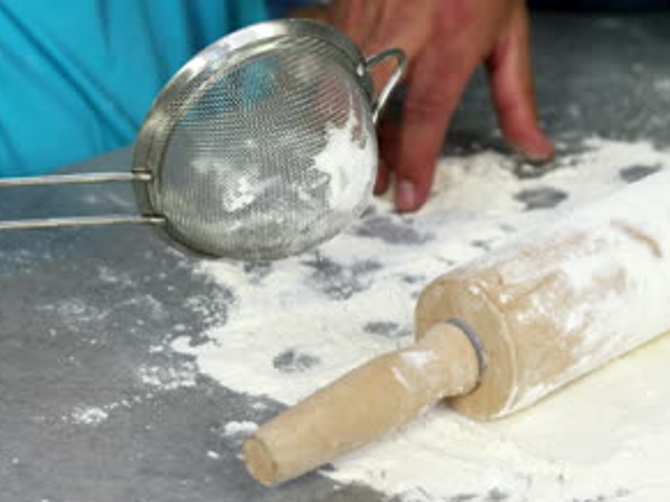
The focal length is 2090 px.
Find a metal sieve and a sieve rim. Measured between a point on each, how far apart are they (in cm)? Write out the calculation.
Metal sieve: at (245, 148), depth ~ 91.6 cm
Sieve rim: at (201, 67), depth ~ 89.5 cm
Gap across the image ~ 3.8 cm
Depth gap = 91.6 - 89.5 = 2.1 cm
Total distance = sqrt(gap across the image**2 + depth gap**2) = sqrt(3.8**2 + 2.1**2) = 4.3 cm
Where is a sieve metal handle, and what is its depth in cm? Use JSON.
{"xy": [42, 222], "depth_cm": 86.6}
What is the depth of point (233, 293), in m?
0.938
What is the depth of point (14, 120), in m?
1.162
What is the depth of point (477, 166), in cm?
107.6
